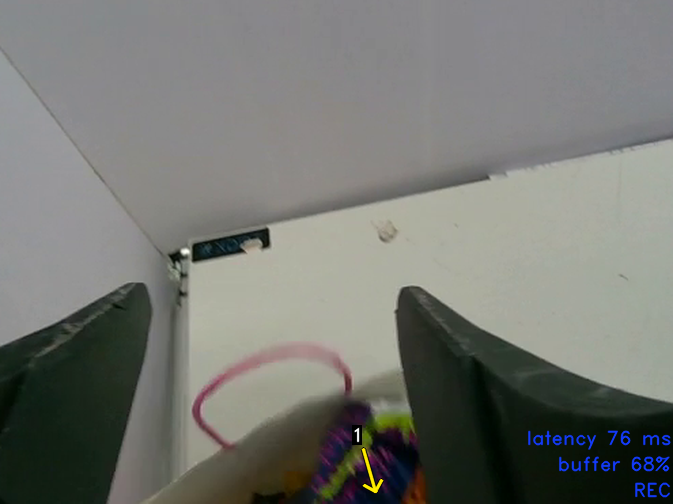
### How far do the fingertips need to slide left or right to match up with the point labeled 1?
Right: 5.3 centimetres.

